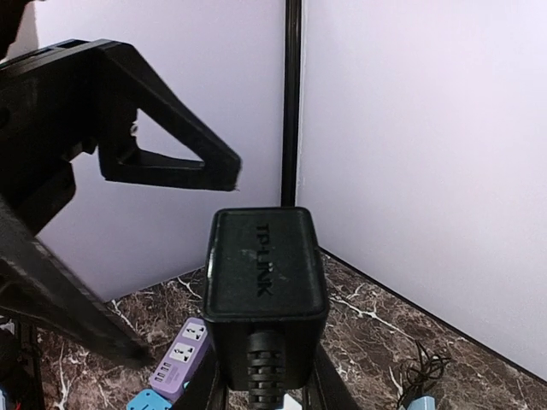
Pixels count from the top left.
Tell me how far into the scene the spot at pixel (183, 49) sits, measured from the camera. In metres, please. 0.526 m
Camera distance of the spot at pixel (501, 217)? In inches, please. 15.6 in
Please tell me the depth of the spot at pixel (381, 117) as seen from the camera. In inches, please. 21.7 in
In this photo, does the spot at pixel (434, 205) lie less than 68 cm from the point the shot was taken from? yep
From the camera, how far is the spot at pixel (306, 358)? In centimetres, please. 6.4 cm
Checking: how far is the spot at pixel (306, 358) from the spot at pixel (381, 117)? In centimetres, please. 58.1 cm
